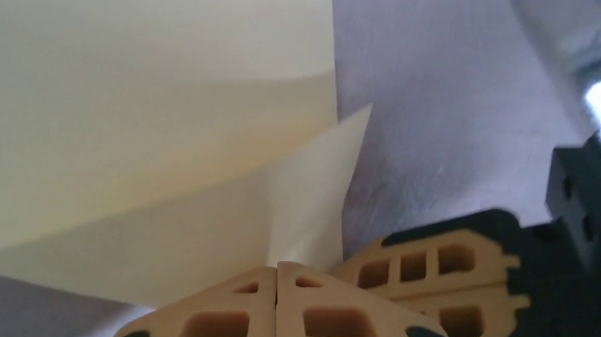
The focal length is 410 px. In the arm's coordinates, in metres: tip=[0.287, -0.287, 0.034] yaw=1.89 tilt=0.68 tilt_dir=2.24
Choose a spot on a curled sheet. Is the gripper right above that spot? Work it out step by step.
Curled sheet: pixel (136, 34)
Where the gripper would land: (246, 260)
Error right in the picture: about -0.023 m
Error up in the picture: about 0.055 m
Picture right, in the arm's axes = (cos(yaw), sin(yaw)) = (cos(1.89), sin(1.89)) = (-0.314, 0.949)
Picture up, in the arm's axes = (-sin(yaw), cos(yaw)) = (-0.949, -0.314)
Move = error right * picture right + error up * picture up = -0.023 * (-0.314, 0.949) + 0.055 * (-0.949, -0.314) = (-0.045, -0.039) m
New position = tip + move = (0.287, -0.287) + (-0.045, -0.039) = (0.242, -0.326) m
Distance to move = sqrt((-0.045)^2 + (-0.039)^2) = 0.060 m
Lined up (within 0.02 m)? 0.060 >= 0.02, so no
